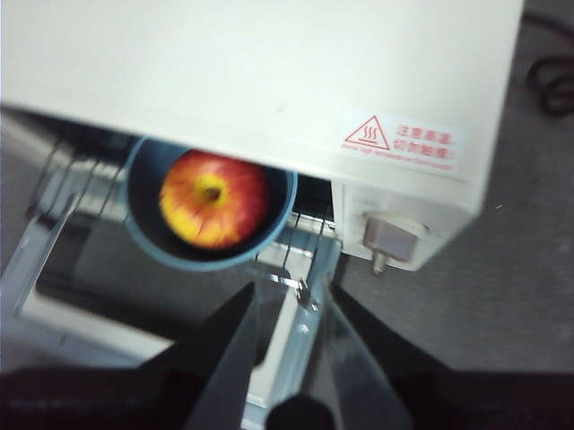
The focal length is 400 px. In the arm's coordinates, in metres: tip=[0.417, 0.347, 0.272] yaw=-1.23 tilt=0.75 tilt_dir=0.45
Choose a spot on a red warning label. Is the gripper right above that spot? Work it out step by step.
Red warning label: at (399, 141)
Where the gripper would land: (317, 339)
Gap right in the picture ~ 0.045 m
Gap up in the picture ~ 0.074 m
Picture right, in the arm's axes = (cos(yaw), sin(yaw)) = (cos(-1.23), sin(-1.23)) = (0.334, -0.942)
Picture up, in the arm's axes = (-sin(yaw), cos(yaw)) = (0.942, 0.334)
Move = gap right * picture right + gap up * picture up = 0.045 * (0.334, -0.942) + 0.074 * (0.942, 0.334) = (0.085, -0.018) m
New position = tip + move = (0.417, 0.347) + (0.085, -0.018) = (0.502, 0.329) m
Distance to move = sqrt(0.085**2 + (-0.018)**2) = 0.087 m
Lined up (within 0.02 m)? 0.087 >= 0.02, so no
